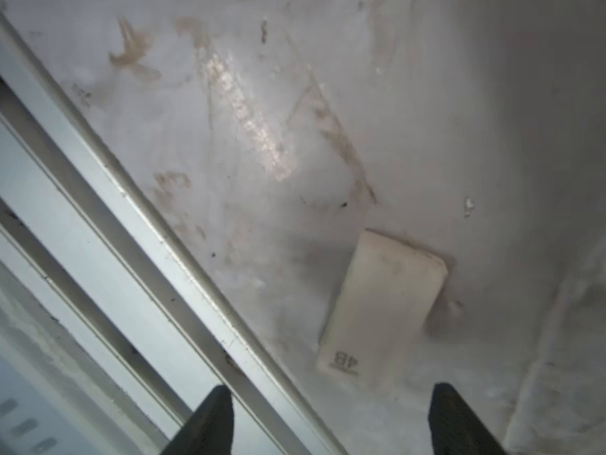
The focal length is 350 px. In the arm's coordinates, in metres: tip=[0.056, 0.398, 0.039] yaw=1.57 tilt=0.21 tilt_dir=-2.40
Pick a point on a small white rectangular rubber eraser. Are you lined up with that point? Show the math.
Small white rectangular rubber eraser: pixel (383, 310)
Spot straight below the gripper: (340, 371)
Gap right in the picture ≈ 0.012 m
Gap up in the picture ≈ 0.022 m
Picture right, in the arm's axes = (cos(yaw), sin(yaw)) = (cos(1.57), sin(1.57)) = (0.001, 1.000)
Picture up, in the arm's axes = (-sin(yaw), cos(yaw)) = (-1.000, 0.001)
Move = gap right × picture right + gap up × picture up = 0.012 × (0.001, 1.000) + 0.022 × (-1.000, 0.001) = (-0.022, 0.012) m
Goal = tip + move = (0.056, 0.398) + (-0.022, 0.012) = (0.034, 0.410) m
Distance to move = √((-0.022)² + 0.012²) = 0.025 m
Lined up (within 0.02 m)? 0.025 ≥ 0.02, so no
